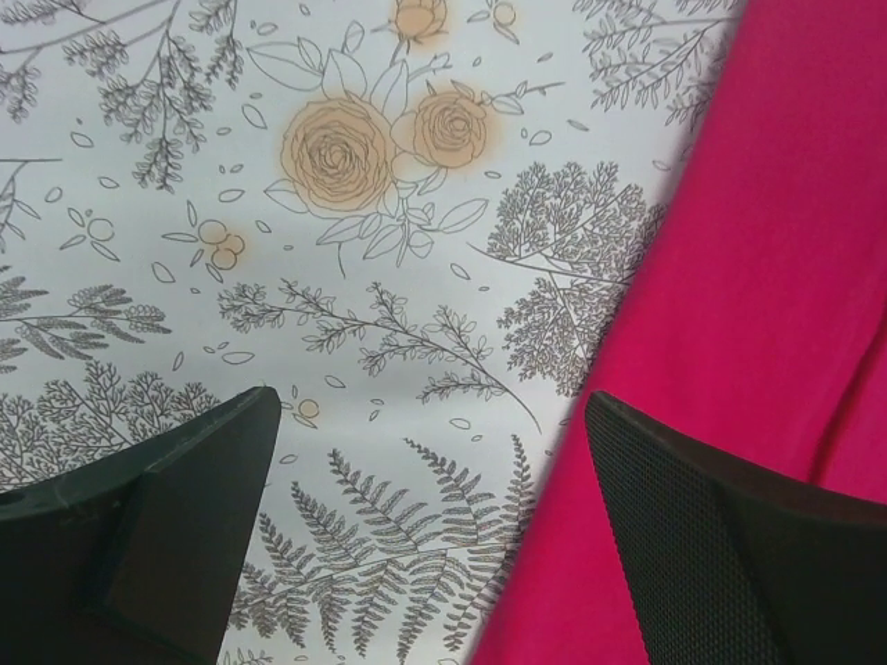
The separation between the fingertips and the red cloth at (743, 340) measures 14.5 cm.
